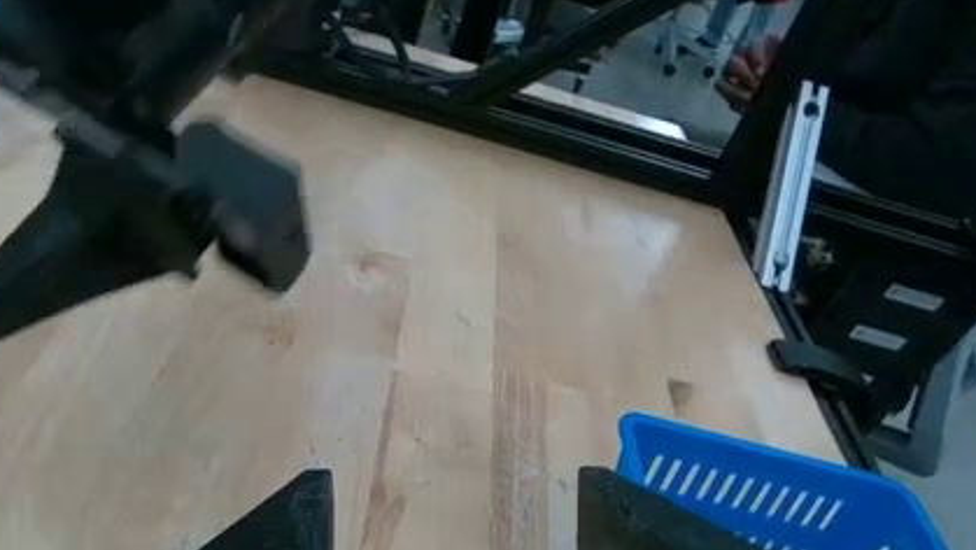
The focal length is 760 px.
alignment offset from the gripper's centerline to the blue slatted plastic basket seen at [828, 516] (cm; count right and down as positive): 15, 9
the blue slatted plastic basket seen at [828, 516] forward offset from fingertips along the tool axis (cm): 14
